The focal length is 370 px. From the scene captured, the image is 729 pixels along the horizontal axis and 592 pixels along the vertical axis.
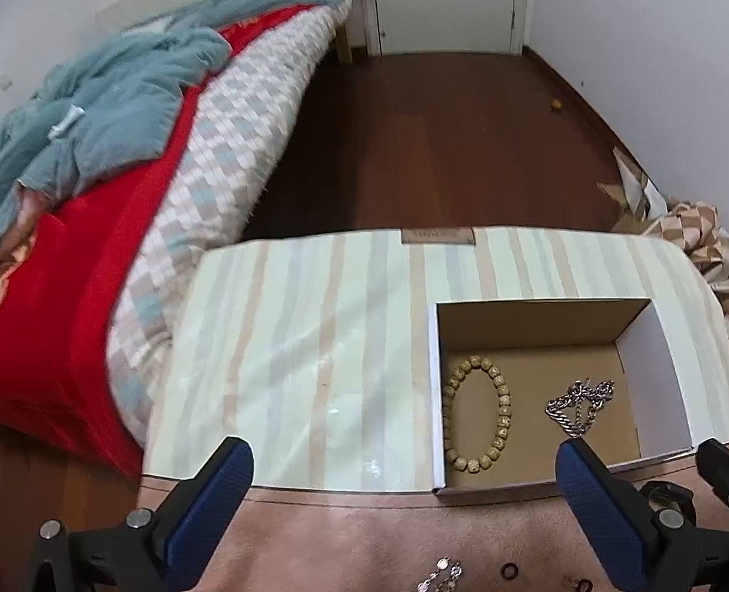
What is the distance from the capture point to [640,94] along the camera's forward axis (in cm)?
85.5

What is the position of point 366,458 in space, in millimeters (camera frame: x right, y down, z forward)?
(0, 118, 251)

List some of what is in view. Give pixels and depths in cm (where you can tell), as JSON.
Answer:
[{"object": "pink mat", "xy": [339, 573], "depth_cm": 20.3}, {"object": "red blanket", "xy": [39, 297]}, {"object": "silver chain", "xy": [579, 406]}, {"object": "wooden bead bracelet", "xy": [477, 412]}, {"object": "open cardboard box", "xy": [657, 345], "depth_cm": 20.4}]

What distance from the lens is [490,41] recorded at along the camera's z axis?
172.9cm

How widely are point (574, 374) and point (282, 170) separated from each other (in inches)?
46.98

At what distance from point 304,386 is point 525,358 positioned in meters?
0.182

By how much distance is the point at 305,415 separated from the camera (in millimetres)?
275

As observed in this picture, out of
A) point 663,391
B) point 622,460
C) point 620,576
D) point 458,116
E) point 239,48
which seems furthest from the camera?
point 458,116

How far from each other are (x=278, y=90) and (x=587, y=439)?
0.762 metres

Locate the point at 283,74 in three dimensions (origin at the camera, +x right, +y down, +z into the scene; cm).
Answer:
(-19.3, -50.2, 70.8)

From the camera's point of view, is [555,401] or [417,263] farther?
[417,263]

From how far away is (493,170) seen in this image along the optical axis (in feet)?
3.619

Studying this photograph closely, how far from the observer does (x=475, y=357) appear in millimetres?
276

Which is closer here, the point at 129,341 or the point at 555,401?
the point at 555,401

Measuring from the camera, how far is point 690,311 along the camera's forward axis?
268 millimetres

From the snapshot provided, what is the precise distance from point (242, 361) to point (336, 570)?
0.625ft

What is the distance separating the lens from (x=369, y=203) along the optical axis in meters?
1.073

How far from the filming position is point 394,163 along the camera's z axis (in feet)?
3.856
